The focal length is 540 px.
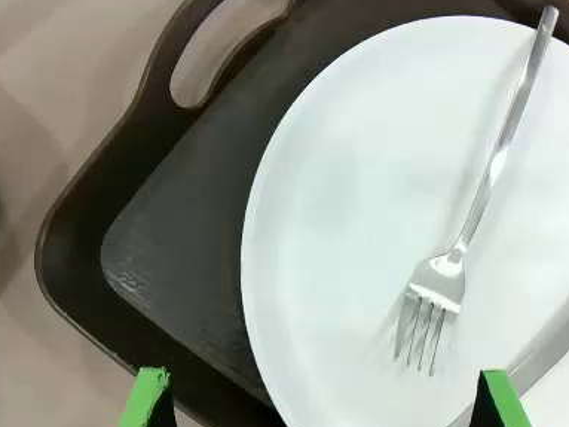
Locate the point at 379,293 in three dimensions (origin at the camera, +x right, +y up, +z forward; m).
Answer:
(0.043, -0.036, 0.239)

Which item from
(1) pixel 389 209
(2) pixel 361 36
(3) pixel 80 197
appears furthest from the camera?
(2) pixel 361 36

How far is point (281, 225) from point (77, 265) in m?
0.093

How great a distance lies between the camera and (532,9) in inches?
10.81

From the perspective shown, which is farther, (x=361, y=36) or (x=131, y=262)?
(x=361, y=36)

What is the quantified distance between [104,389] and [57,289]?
0.052 m

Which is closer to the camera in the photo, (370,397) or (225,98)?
(370,397)

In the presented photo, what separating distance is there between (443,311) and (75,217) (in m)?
0.173

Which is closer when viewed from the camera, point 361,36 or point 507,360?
point 507,360

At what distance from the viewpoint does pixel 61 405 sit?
0.227m

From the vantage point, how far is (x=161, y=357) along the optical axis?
0.227 meters

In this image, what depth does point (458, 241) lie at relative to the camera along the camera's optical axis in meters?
0.244

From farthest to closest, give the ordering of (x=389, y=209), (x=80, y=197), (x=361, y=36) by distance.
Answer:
1. (x=361, y=36)
2. (x=389, y=209)
3. (x=80, y=197)

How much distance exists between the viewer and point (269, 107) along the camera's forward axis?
0.843 ft

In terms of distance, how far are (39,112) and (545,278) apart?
0.269m

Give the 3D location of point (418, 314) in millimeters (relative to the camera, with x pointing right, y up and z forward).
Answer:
(61, -47, 240)

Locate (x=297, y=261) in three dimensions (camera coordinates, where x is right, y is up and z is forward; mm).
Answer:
(6, -20, 232)

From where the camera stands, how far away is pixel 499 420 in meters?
0.108

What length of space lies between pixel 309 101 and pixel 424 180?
66 mm

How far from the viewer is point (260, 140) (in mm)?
254

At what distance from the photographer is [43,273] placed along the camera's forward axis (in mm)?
212

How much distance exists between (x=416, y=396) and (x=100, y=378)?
0.146 m

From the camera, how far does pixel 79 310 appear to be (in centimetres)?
21.7
